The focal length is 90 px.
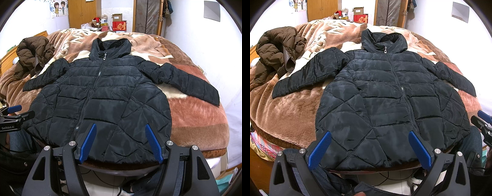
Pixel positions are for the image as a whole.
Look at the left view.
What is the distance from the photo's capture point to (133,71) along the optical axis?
0.408 metres

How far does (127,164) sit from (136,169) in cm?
7.2

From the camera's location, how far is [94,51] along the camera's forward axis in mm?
532

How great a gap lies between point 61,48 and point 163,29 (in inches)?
111.63

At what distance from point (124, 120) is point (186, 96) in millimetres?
293

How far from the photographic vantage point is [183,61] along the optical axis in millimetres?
501

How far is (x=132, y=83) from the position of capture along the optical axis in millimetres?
351

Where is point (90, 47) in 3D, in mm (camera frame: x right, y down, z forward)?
(-265, -477, 685)

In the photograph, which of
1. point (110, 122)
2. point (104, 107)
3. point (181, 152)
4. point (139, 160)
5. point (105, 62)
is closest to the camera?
point (181, 152)

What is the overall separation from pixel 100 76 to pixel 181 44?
2.038 meters

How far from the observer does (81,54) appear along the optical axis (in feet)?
2.035

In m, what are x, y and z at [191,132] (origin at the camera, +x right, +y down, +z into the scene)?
(0.233, 0.100, 0.225)

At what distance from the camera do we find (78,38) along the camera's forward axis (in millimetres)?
653

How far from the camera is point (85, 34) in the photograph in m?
0.682

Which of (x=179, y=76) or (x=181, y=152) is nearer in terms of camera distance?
(x=181, y=152)

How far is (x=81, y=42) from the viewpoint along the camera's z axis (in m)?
0.661

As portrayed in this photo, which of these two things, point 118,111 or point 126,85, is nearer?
point 118,111
